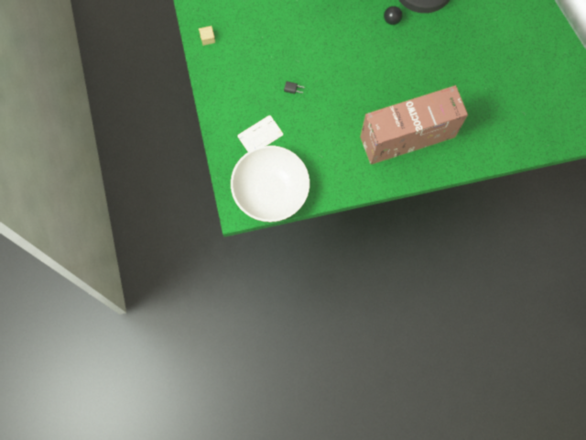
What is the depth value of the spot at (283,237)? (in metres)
2.50
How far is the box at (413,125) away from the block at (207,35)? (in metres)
0.52
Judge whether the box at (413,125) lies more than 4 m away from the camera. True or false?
False
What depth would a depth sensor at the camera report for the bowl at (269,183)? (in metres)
1.87
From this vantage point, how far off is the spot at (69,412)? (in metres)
2.38
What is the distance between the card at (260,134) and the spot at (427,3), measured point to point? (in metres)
0.48
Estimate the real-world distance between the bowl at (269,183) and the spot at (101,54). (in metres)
1.03
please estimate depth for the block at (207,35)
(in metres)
1.93
